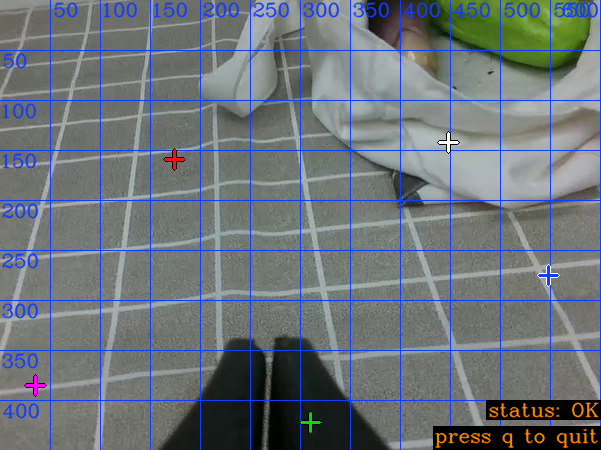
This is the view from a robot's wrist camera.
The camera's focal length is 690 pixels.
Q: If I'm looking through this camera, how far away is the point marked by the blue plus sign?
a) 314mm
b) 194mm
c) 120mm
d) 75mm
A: a)
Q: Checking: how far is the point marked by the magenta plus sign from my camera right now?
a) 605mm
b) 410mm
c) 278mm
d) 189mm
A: c)
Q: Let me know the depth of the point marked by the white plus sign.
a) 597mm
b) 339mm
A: b)
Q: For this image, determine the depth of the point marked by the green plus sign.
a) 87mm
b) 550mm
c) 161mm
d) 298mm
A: a)
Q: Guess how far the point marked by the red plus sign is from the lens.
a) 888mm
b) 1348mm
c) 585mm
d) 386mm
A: d)
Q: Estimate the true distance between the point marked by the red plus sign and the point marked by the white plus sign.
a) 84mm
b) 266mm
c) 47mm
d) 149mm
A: d)
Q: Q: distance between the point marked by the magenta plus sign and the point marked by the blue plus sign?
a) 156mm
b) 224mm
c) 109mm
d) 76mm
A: b)
